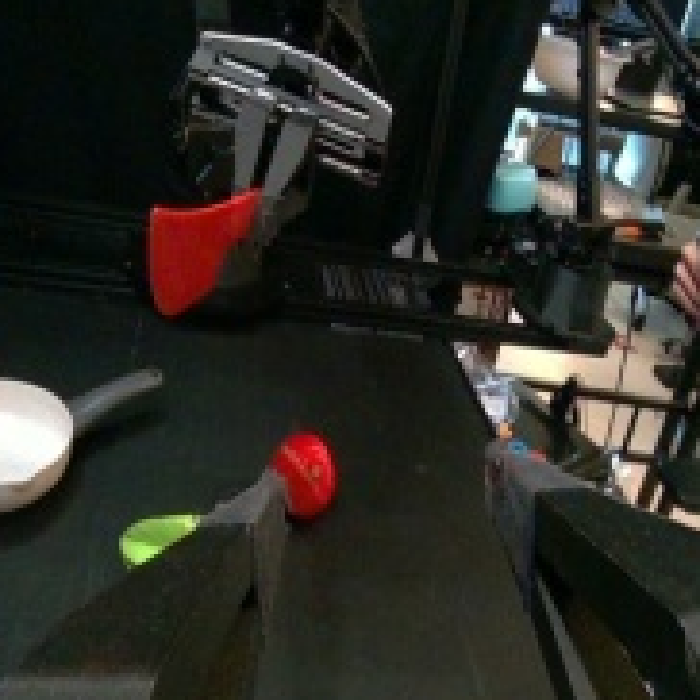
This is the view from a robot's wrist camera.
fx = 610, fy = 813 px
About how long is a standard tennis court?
A standard tennis court is about 23.8 metres long.
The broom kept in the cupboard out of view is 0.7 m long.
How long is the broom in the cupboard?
0.7 m
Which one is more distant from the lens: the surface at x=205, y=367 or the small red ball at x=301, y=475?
the surface at x=205, y=367
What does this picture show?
A gripper reaches over a black table holding a white pan with a grey handle, a round red object and a green item, while another robotic gripper with a red object beside it is seen across the table.
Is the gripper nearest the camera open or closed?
It is open
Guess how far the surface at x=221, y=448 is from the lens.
53.1cm
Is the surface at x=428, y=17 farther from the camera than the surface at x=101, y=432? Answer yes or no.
yes
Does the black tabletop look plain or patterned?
Plain
